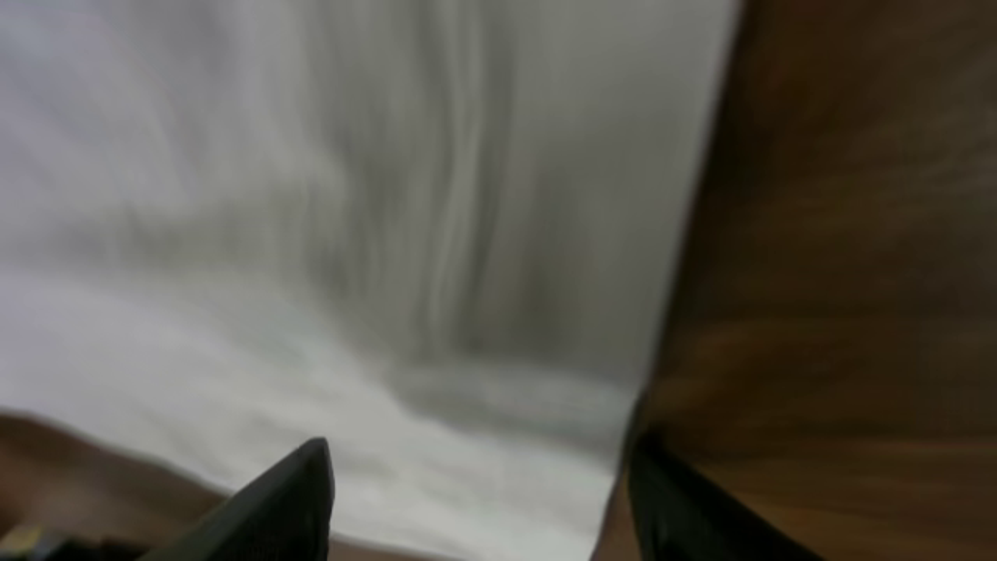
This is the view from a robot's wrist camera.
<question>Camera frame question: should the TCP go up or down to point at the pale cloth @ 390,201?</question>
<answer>Up.</answer>
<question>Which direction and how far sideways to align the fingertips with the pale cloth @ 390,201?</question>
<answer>Left 1.6 cm.</answer>
